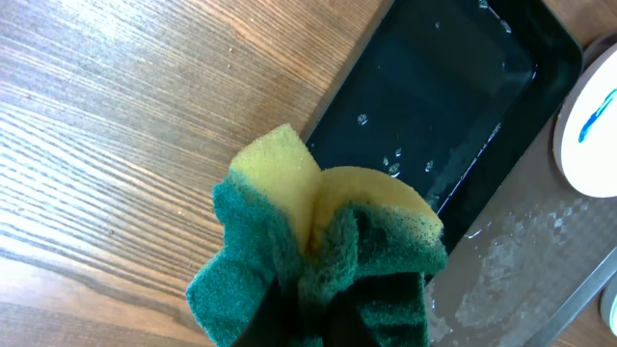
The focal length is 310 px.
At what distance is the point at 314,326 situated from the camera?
7.9cm

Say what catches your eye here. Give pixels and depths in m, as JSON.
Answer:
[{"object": "brown tray", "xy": [522, 280], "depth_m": 0.397}, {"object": "narrow black tray", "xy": [435, 96], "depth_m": 0.284}]

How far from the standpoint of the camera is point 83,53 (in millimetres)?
210

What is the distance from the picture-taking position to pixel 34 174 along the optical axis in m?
0.224

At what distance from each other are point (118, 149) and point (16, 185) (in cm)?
7.3

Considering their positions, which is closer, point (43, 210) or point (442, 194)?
point (43, 210)

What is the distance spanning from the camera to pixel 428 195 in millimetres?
315

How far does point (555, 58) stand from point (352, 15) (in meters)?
0.190

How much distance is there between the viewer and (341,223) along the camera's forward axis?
0.276 ft

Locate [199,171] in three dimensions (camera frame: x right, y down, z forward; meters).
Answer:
(-0.090, -0.003, 0.254)

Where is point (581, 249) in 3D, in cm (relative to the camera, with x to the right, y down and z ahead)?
(35.9, 9.9, 40.7)

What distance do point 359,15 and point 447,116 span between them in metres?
0.124

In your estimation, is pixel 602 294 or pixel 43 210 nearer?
pixel 43 210

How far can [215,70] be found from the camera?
0.234 m

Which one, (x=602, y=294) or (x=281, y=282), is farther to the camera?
(x=602, y=294)

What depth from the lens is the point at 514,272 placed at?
0.389 metres

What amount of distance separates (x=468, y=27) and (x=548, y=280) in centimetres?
35.4

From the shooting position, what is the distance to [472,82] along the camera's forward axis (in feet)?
0.947
